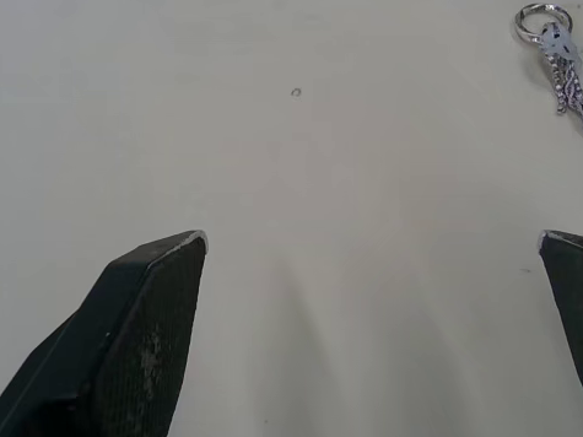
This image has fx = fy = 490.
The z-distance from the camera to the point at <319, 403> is 5in.
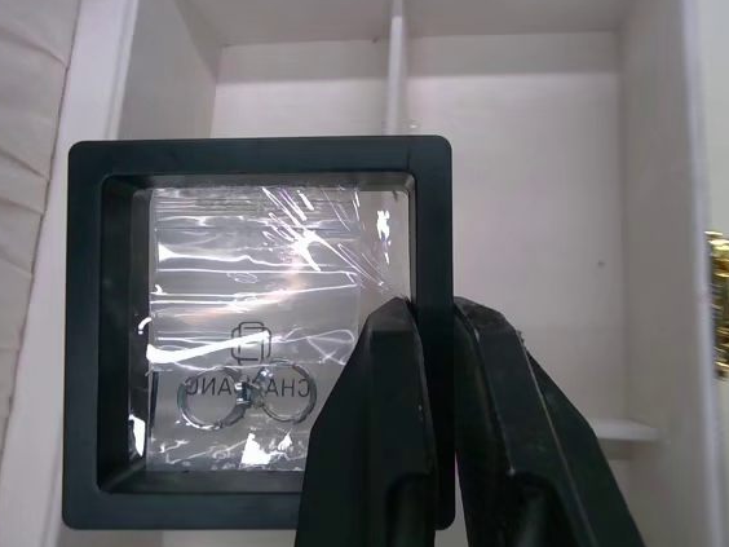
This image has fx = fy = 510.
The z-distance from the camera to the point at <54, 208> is 6in.
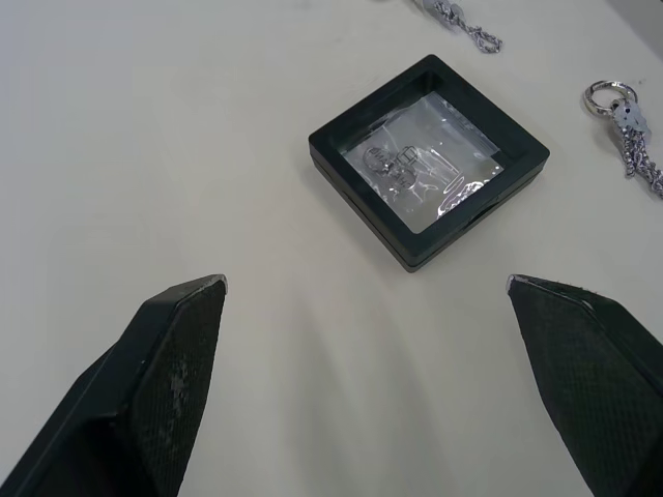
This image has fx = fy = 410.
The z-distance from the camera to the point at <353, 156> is 7in.
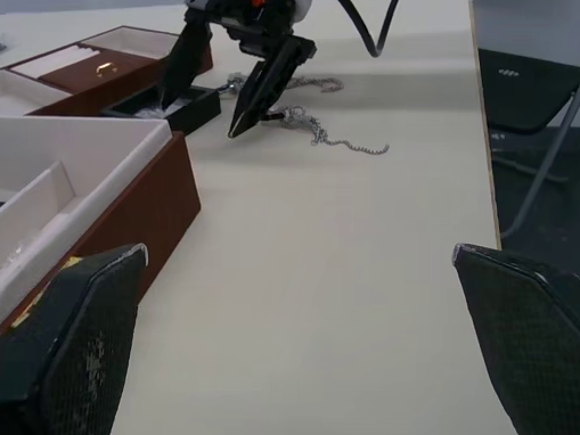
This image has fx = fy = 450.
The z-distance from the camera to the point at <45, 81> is 15in.
